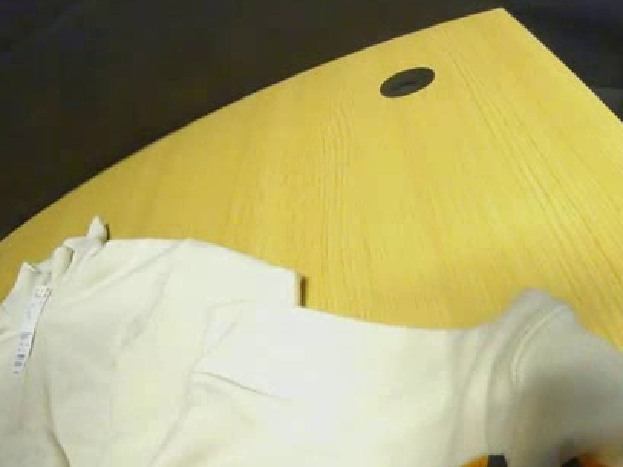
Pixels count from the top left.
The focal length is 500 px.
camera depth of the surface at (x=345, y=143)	41.9 centimetres
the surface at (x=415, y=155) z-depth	36.5 centimetres
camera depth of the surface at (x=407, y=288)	27.5 centimetres
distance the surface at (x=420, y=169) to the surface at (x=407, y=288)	11.9 centimetres
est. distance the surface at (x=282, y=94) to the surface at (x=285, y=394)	43.5 centimetres
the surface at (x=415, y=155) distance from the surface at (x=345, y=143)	7.7 centimetres
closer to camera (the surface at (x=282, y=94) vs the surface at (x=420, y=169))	The surface at (x=420, y=169)
